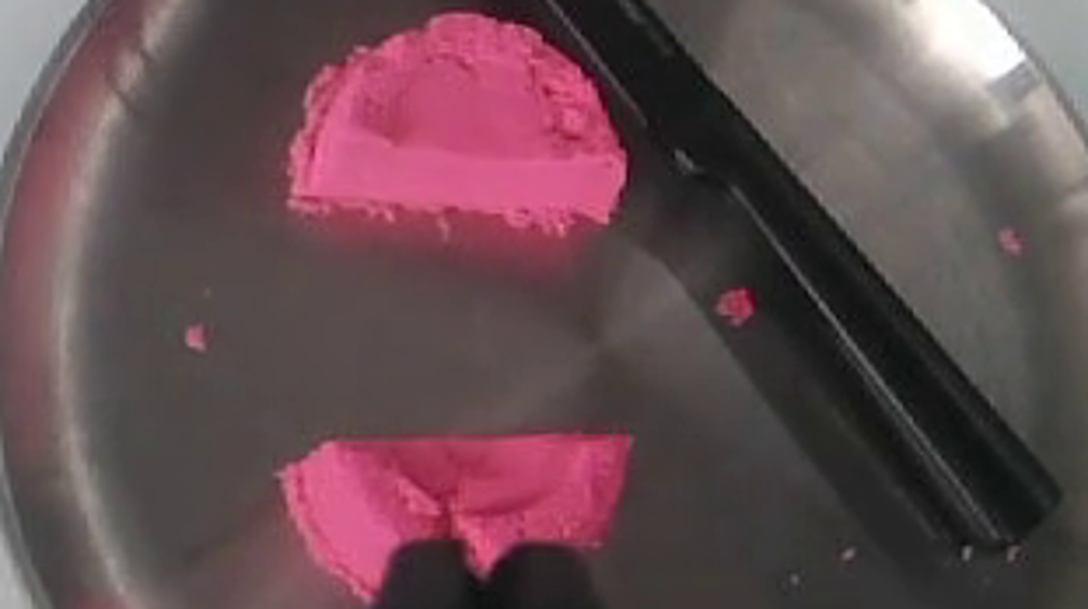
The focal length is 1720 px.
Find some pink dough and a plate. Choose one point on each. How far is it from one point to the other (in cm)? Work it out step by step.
Pink dough: at (365, 498), depth ~ 32.4 cm
Plate: at (176, 330), depth ~ 35.5 cm
Difference in the image plane ~ 5.0 cm
Depth difference = 35.5 - 32.4 = 3.1 cm
Total distance = sqrt(difference in the image plane**2 + depth difference**2) = sqrt(5.0**2 + 3.1**2) = 5.9 cm
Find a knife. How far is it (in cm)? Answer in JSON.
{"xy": [970, 477], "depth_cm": 37.4}
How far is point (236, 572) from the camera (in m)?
0.341
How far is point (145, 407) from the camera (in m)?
0.347
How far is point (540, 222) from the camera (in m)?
0.381
